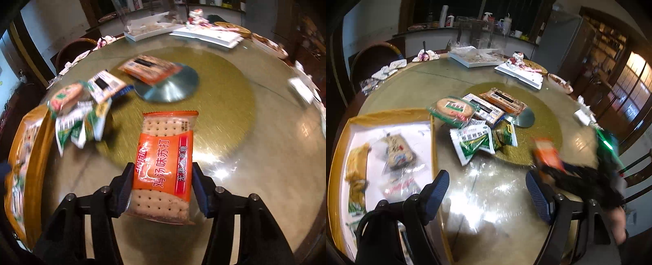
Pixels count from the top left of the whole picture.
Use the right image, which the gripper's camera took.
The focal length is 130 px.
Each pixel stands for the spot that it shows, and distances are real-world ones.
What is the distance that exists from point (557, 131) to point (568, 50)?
1441 millimetres

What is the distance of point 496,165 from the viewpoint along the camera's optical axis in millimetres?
261

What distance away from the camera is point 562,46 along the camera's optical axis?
1.048 m

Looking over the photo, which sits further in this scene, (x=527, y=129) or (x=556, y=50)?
(x=556, y=50)

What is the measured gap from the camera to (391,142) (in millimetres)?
156

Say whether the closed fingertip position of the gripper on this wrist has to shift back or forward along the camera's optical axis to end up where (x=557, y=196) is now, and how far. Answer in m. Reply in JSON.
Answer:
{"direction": "back", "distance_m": 0.055}

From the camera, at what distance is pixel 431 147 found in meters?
0.173

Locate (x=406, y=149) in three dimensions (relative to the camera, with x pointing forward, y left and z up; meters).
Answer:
(0.166, 0.126, -0.018)

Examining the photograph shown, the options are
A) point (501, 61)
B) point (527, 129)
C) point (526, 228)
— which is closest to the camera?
point (526, 228)

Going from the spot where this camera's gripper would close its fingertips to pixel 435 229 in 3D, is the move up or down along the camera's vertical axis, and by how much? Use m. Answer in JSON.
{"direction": "down", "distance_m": 0.097}

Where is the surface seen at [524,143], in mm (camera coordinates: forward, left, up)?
(291, -90, -13)

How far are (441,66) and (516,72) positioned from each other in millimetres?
343

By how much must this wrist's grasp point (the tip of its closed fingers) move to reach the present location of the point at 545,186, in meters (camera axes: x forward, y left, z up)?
(-0.041, -0.047, -0.005)

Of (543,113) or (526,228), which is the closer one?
(526,228)

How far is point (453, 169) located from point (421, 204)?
0.166 meters

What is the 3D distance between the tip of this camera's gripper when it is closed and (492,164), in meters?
0.134

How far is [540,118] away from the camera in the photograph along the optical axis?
36.8cm

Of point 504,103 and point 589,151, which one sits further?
point 589,151

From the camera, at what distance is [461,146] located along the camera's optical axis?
0.693 ft

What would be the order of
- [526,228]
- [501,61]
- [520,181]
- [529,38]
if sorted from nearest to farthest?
[526,228] → [520,181] → [501,61] → [529,38]

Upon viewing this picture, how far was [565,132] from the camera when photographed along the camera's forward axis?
388 millimetres

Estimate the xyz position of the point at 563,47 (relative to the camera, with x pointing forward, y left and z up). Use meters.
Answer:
(1.043, -0.938, 1.118)

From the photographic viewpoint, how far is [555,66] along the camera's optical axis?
126.0 cm

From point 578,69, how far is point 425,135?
213.3 centimetres

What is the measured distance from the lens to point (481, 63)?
1.641ft

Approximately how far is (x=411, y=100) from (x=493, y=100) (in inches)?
9.80

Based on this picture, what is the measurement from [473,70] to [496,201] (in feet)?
1.628
